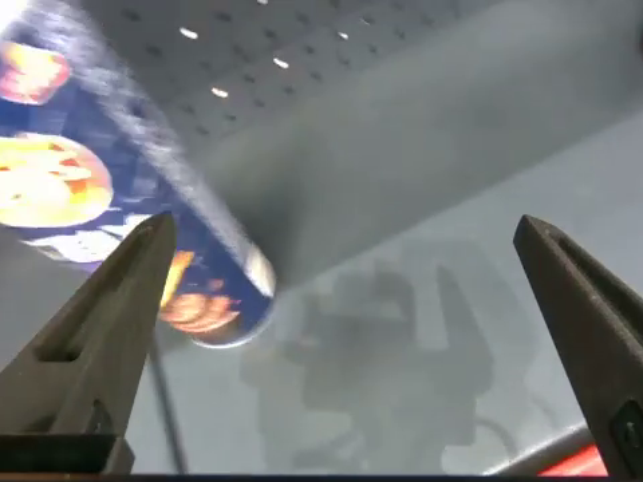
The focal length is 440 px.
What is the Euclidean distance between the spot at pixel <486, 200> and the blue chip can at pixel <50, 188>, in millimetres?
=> 237
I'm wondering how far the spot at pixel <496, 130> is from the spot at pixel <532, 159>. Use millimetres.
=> 34
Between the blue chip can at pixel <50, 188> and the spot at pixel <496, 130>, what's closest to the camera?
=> blue chip can at pixel <50, 188>
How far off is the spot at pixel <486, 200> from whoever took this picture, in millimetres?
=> 279
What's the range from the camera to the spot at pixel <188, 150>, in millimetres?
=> 345
